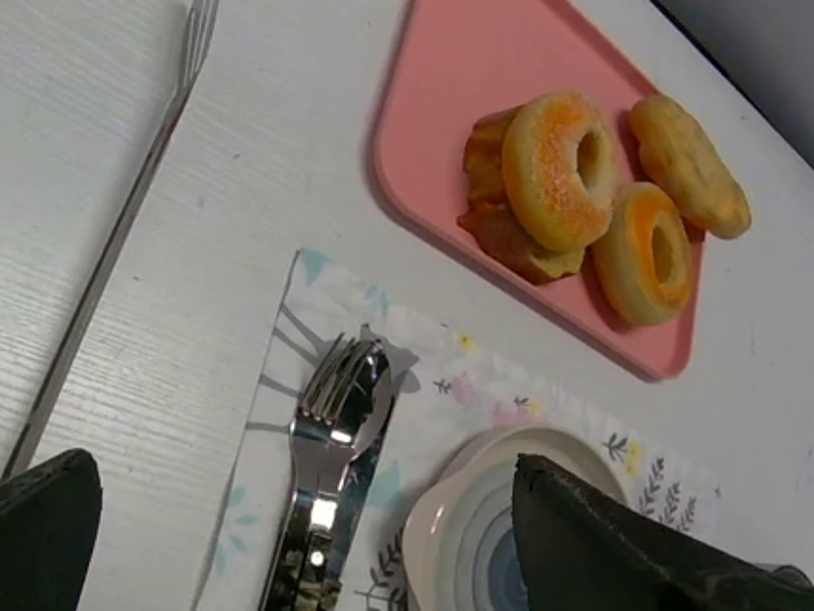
Input: After going 0.1 m forward, am I still short of the cutlery near (315,553)?
A) Yes
B) No
Output: B)
